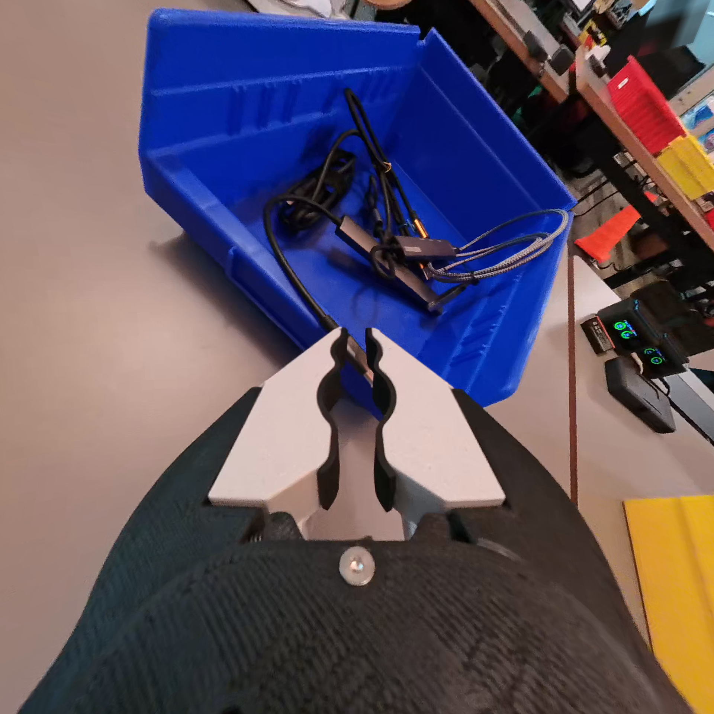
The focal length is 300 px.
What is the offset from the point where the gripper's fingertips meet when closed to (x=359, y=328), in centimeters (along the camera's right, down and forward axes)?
(0.2, -0.8, 8.5)

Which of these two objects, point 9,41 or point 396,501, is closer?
point 396,501

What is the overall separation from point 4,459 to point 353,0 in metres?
0.651

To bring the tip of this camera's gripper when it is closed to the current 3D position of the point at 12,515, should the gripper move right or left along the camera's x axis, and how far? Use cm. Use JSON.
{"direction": "left", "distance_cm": 13.8}

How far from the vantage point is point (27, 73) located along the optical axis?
0.610 feet

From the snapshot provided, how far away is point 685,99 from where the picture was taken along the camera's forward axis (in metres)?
4.670

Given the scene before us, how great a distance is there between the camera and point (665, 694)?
4.1 cm

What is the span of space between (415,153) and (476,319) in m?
0.229

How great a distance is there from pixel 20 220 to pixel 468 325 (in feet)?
0.898

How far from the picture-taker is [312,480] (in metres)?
0.069

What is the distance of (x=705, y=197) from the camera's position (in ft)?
4.492

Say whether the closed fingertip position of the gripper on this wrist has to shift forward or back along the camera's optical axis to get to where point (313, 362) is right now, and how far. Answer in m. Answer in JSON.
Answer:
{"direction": "back", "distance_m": 0.046}

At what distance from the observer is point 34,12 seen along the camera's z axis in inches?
7.99

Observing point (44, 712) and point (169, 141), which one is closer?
point (44, 712)

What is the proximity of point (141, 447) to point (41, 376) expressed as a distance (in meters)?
0.055

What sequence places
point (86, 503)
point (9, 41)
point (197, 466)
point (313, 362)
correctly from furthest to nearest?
point (9, 41)
point (86, 503)
point (313, 362)
point (197, 466)

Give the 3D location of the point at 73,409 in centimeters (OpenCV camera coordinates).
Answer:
(-13.3, 2.5, 14.0)

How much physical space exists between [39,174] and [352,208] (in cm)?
21.5

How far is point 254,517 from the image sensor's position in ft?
0.200

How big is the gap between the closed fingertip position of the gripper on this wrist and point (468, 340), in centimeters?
9.4

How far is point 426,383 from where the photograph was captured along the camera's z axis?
97mm

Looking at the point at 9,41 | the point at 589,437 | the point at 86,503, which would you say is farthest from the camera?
the point at 589,437

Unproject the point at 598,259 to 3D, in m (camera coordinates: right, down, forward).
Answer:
(2.142, -0.867, 2.661)

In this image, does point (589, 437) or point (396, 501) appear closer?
point (396, 501)

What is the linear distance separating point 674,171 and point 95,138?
6.446 feet

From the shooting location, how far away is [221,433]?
78 millimetres

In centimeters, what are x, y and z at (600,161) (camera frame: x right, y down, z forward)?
(107.7, -86.5, 132.4)
